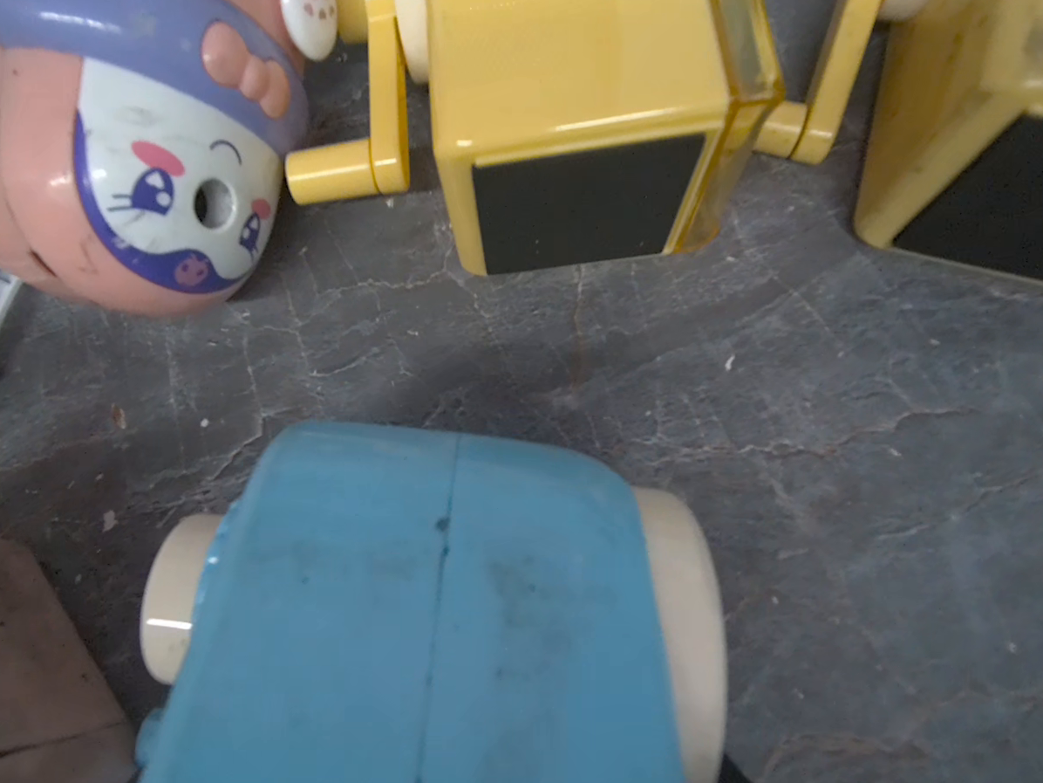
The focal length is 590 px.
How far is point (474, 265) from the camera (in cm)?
14.1
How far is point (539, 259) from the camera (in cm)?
14.0
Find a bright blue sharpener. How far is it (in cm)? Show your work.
Pixel: (417, 684)
Opposite edges: (171, 691), (671, 691)
Size in pixels = 671 - 171 = 500 px
Actual size: about 5.4 cm
Depth = focal length * actual size / size in pixels = 590 * 5.4 / 500 = 6.4 cm
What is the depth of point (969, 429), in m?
0.124
